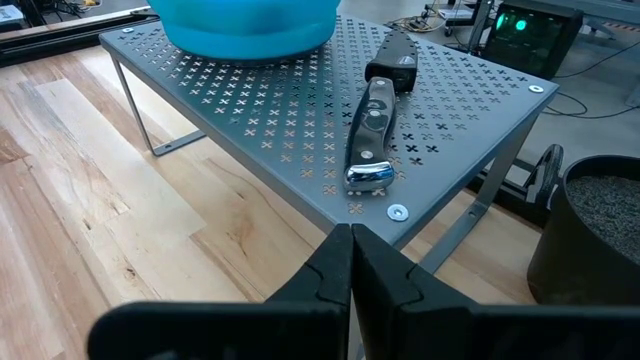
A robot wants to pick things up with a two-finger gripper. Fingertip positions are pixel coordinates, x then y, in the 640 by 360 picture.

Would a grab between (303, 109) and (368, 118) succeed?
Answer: No

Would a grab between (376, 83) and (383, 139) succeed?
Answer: No

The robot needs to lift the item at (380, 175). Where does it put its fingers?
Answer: [[331, 126], [413, 136]]

